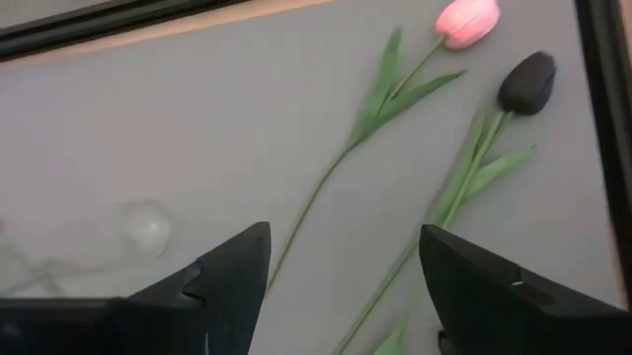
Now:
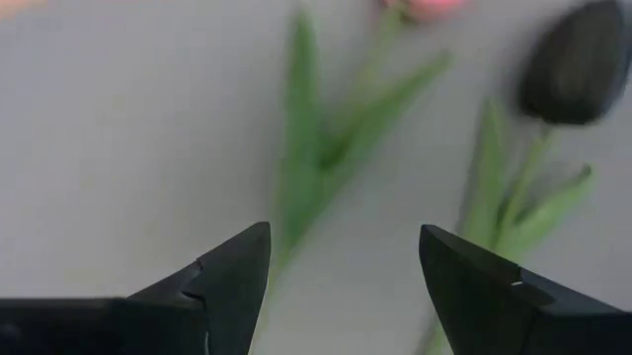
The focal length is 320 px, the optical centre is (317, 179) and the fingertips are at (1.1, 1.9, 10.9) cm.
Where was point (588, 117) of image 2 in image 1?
[532, 113]
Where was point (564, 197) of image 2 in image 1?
[516, 157]
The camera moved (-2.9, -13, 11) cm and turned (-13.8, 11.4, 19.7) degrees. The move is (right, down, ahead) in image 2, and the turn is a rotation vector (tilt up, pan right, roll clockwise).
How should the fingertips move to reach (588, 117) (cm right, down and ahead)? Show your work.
In image 1: (532, 113)
Lens distortion: small
Corrected for the turn = (532, 113) rotated by (13.8, -11.4, -19.7) degrees = (421, -21)
Disparity in x = 421 - 588 = -167 px
Pixels from centre = 421 - 317 = 104 px
Depth = (focal length × move right - pixels from centre × move ahead) / disparity = (320 × (-2.9) - 104 × 11) / (-167) = (-928 - 1144) / (-167) = -2072 / (-167) = 12.4 cm
Right of the camera = (x - centre x) × depth / focal length = (588 - 317) × 12.4 / 320 = 10.5 cm
Down from the camera = (y - centre y) × depth / focal length = (117 - 179) × 12.4 / 320 = -2.4 cm
Offset = (right, down, depth) - fingertips = (10.5, -2.4, 12.4) - (1.1, 1.9, 10.9) = (9.4, -4.3, 1.5) cm
Between the fingers? no
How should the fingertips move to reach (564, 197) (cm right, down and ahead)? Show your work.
In image 1: (516, 157)
Lens distortion: small
Corrected for the turn = (516, 157) rotated by (13.8, -11.4, -19.7) degrees = (417, 29)
Disparity in y = 29 - 197 = -168 px
Pixels from centre = 29 - 179 = -150 px
Depth = (focal length × move down - pixels from centre × move ahead) / disparity = (320 × (-13) - (-150) × 11) / (-168) = (-4160 - (-1650)) / (-168) = -2510 / (-168) = 14.9 cm
Right of the camera ≈ 11.7 cm
Down from the camera ≈ 0.9 cm
Offset = (right, down, depth) - fingertips = (11.7, 0.9, 14.9) - (1.1, 1.9, 10.9) = (10.6, -1.0, 4.0) cm
Between the fingers? no
